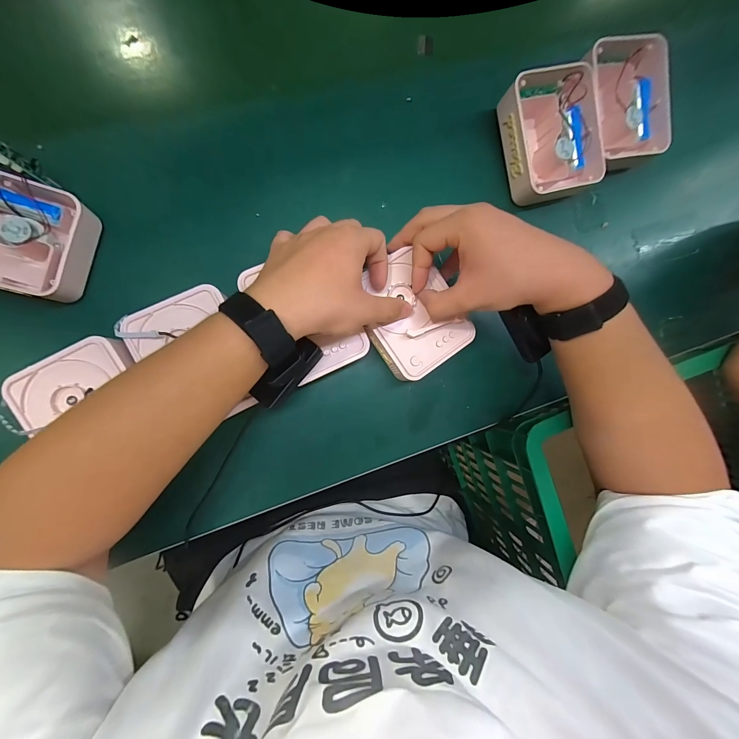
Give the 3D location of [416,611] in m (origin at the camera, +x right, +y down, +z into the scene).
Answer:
(0.039, 0.203, 0.264)

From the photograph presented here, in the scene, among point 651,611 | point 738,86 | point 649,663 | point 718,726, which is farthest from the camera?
point 738,86

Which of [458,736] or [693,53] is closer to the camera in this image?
[458,736]

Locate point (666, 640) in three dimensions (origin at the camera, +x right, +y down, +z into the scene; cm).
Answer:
(18.4, 16.8, 19.5)

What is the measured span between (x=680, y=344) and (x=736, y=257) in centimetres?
13.8

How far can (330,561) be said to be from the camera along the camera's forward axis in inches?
14.12

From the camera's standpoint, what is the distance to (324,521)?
1.343ft

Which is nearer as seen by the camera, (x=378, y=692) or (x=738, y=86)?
(x=378, y=692)

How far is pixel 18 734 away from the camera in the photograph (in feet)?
0.522

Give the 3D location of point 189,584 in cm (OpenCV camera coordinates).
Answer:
(-27.7, 33.0, 48.5)

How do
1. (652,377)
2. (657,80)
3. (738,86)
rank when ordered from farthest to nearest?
(738,86)
(657,80)
(652,377)

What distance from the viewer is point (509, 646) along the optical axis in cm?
23.8

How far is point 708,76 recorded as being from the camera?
62.4 centimetres

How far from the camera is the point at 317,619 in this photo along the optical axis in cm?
29.9

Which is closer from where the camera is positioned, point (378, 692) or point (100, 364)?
point (378, 692)

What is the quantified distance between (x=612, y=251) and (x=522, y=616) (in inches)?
17.39

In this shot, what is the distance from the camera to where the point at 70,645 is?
19.0 centimetres

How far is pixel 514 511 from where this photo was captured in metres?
0.414

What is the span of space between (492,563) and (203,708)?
0.847 ft

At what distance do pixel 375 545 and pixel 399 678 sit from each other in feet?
0.573

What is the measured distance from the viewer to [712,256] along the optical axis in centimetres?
43.3

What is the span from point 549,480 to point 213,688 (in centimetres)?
32.7

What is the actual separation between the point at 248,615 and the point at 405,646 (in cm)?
14.1
